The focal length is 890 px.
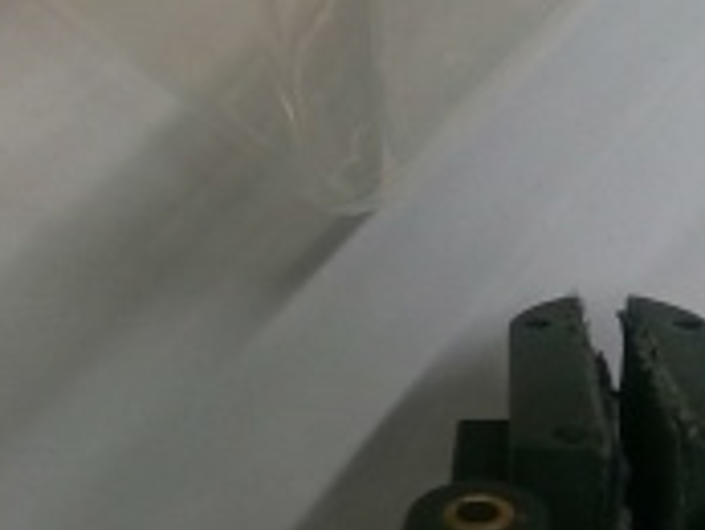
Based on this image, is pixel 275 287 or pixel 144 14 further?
pixel 144 14

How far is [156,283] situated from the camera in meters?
0.125

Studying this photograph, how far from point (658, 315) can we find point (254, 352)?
0.178ft

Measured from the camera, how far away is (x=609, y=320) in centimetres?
11.7

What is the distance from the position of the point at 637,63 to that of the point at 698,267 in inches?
1.41

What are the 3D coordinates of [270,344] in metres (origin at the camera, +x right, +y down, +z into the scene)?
(-0.010, 0.011, 0.120)

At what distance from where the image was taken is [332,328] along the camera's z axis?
0.395 feet

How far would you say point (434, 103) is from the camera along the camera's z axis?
13.4 centimetres

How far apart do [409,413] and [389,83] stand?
0.051 metres

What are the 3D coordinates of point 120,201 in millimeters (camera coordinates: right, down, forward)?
(-31, -8, 131)

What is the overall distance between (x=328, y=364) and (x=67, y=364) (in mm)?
33

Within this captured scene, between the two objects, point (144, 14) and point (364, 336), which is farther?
point (144, 14)

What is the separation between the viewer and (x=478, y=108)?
0.438ft

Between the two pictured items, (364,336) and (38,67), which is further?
(38,67)

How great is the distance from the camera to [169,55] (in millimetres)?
140

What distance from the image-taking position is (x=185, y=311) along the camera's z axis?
0.404 ft

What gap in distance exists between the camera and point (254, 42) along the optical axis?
0.461 feet

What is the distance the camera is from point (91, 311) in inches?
4.88

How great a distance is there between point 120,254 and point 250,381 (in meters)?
0.026

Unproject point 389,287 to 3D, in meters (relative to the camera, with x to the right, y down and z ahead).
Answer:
(0.005, 0.003, 0.122)
